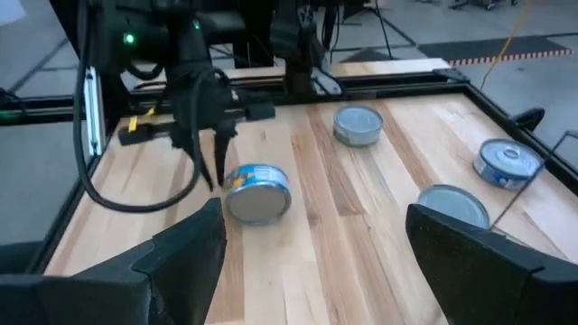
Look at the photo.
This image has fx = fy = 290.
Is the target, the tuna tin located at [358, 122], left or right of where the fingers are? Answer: right
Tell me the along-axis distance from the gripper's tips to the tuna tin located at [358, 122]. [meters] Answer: 0.412 meters
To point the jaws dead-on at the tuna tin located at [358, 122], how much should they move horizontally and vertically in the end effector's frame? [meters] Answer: 0.102 meters to the right / 0.056 meters down
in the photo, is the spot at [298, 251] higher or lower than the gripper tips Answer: lower
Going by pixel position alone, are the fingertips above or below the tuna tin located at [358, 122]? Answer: below
